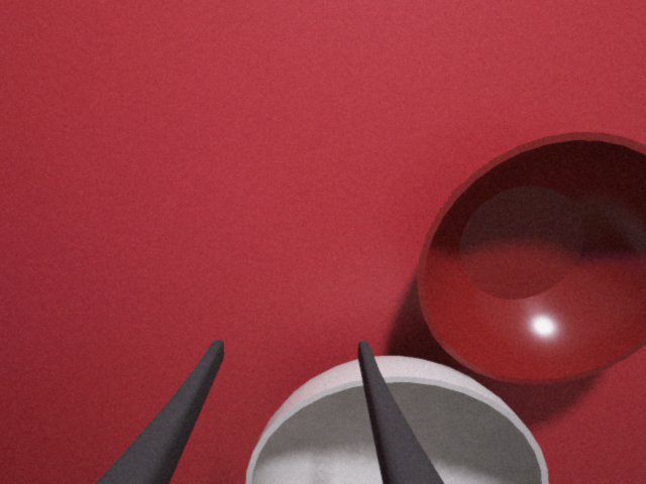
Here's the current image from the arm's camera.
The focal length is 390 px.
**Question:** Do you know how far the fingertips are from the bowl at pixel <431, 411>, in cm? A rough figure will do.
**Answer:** 14

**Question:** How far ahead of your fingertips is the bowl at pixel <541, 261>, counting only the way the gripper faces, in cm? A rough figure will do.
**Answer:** 6

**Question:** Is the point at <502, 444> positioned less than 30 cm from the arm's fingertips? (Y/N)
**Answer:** Y

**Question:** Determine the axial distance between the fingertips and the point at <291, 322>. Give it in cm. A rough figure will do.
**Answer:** 8

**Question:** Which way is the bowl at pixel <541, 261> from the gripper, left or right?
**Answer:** right

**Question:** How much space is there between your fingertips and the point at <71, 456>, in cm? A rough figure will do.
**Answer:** 23

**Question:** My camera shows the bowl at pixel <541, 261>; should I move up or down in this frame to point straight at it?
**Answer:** up

